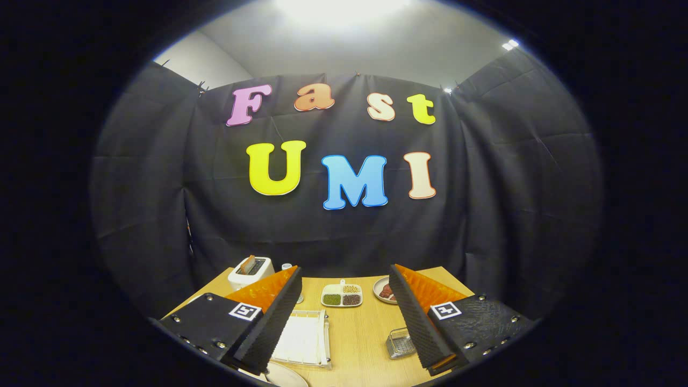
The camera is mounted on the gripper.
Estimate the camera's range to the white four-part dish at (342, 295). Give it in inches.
approx. 22.8 inches
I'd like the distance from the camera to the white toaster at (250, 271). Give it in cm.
approx. 49.6 centimetres
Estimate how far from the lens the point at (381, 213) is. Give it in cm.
approx. 91.5 centimetres
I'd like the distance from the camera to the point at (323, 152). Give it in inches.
approx. 34.6 inches
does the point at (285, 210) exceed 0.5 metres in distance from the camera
yes
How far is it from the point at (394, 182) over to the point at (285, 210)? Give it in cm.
approx. 59.4 centimetres
